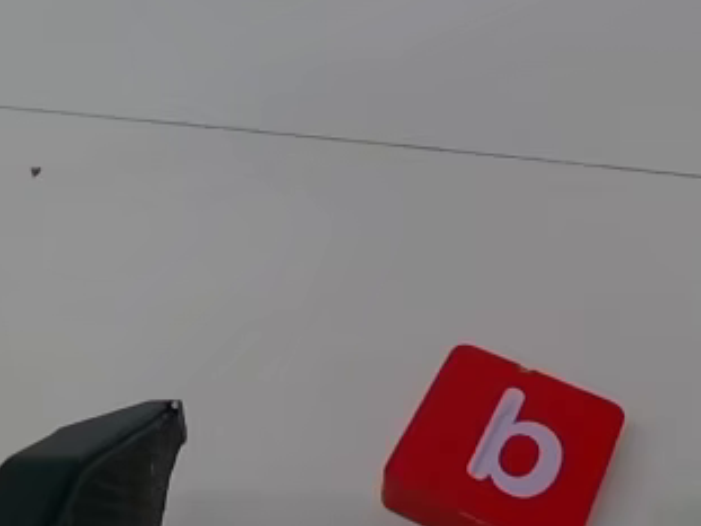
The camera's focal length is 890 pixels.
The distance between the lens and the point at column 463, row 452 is fourteen centimetres.
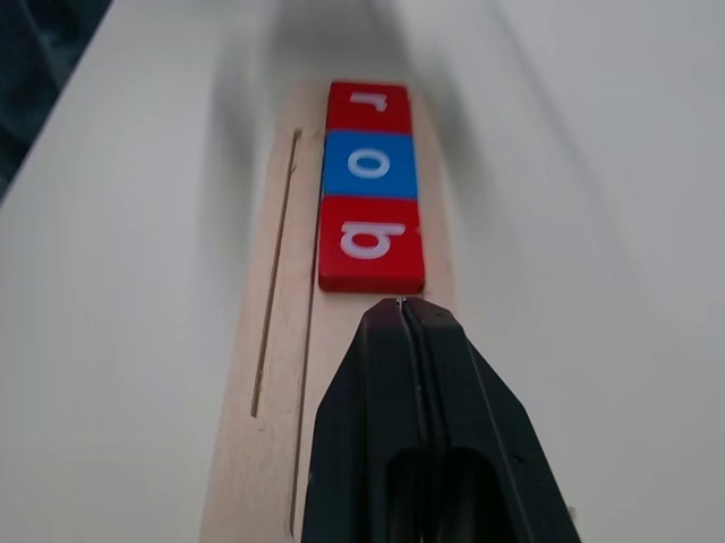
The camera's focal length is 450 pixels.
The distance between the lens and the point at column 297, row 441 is eleven centimetres.
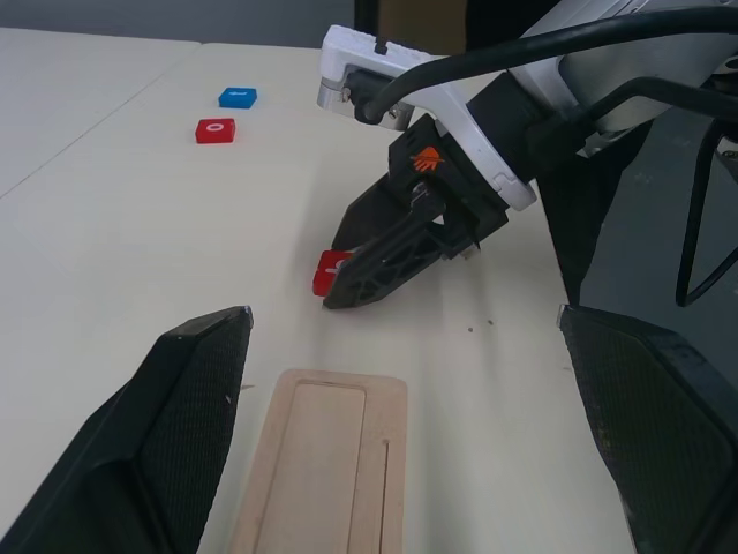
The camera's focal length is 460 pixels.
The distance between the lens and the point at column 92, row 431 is six centimetres.
